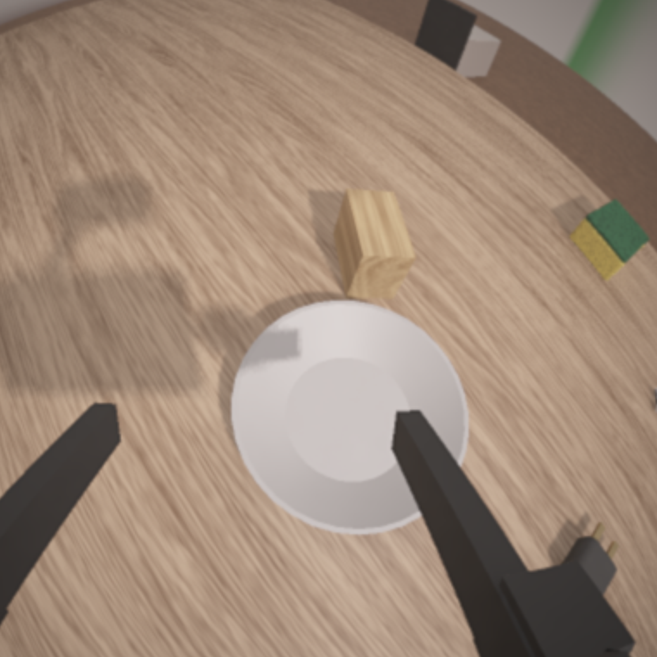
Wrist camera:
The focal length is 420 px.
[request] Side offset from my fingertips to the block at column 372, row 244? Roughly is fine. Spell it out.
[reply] Right by sixty-eight millimetres.
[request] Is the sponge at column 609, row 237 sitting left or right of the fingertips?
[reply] Right.
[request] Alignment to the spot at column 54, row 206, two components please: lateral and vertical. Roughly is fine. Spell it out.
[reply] Left by one hundred eighty-seven millimetres / up by one hundred five millimetres.
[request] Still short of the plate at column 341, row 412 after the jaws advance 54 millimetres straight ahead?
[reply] Yes.
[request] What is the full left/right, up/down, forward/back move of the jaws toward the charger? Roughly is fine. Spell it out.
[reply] Right by two hundred twenty-two millimetres / down by one hundred seventeen millimetres / forward by fifteen millimetres.
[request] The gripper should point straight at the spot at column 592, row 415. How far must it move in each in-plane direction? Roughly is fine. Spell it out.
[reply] Right by two hundred sixty-three millimetres / down by fifty-four millimetres.
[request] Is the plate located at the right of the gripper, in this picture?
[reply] Yes.
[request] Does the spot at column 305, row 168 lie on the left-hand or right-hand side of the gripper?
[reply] Right.
